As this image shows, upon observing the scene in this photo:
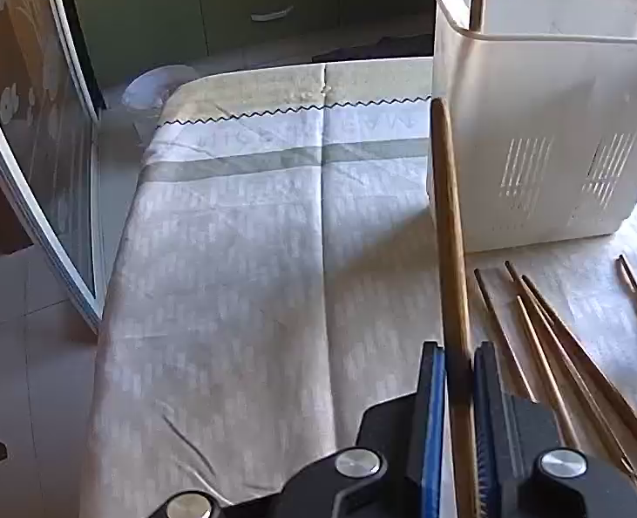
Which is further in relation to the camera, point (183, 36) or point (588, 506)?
point (183, 36)

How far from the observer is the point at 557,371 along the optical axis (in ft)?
0.898

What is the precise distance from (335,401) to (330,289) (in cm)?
7.3

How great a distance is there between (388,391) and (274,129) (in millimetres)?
242

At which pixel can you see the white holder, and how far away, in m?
(548, 120), 0.245 m

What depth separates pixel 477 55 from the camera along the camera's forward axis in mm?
215

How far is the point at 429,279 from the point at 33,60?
1.147m

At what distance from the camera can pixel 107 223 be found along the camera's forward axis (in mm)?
1400

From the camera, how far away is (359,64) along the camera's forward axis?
486 millimetres

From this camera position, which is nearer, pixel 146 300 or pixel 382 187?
pixel 146 300

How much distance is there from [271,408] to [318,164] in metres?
0.191

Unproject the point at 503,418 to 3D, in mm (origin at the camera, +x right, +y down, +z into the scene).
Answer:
(33, 30, 93)

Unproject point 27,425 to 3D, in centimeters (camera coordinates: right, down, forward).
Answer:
(-68.1, 36.9, 104.8)

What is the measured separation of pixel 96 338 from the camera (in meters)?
1.173

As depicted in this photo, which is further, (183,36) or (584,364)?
(183,36)

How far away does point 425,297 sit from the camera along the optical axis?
316 mm

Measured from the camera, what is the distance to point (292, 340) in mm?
306

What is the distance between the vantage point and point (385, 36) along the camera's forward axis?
185.8cm
